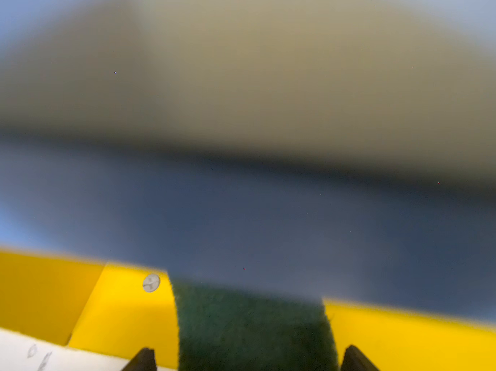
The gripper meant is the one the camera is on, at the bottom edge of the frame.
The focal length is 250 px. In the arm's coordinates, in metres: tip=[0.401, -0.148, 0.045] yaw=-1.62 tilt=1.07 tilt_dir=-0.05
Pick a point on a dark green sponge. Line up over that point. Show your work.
Dark green sponge: at (253, 356)
Going straight down, the gripper lands at: (244, 355)
Error right in the picture ≈ 0.004 m
Error up in the picture ≈ -0.001 m
Picture right, in the arm's axes = (cos(yaw), sin(yaw)) = (cos(-1.62), sin(-1.62)) = (-0.049, -0.999)
Picture up, in the arm's axes = (-sin(yaw), cos(yaw)) = (0.999, -0.049)
Move = error right × picture right + error up × picture up = 0.004 × (-0.049, -0.999) + (-0.001) × (0.999, -0.049) = (-0.001, -0.004) m
Goal = tip + move = (0.401, -0.148) + (-0.001, -0.004) = (0.400, -0.152) m
Distance to move = √((-0.001)² + (-0.004)²) = 0.004 m
Lined up already (within 0.02 m)? 0.004 < 0.02, so yes
